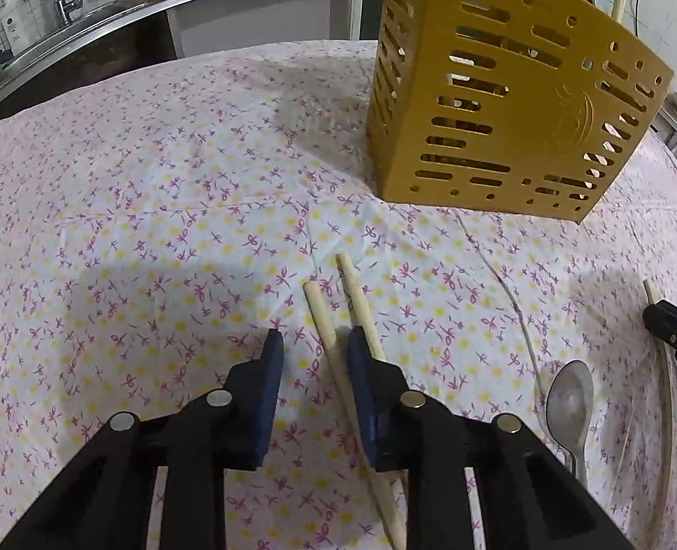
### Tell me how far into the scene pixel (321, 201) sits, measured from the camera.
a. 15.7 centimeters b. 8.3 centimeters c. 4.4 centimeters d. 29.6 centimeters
a

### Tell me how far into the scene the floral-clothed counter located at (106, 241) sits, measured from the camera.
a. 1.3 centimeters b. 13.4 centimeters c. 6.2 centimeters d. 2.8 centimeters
b

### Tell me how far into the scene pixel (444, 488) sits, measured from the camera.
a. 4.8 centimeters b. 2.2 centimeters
a

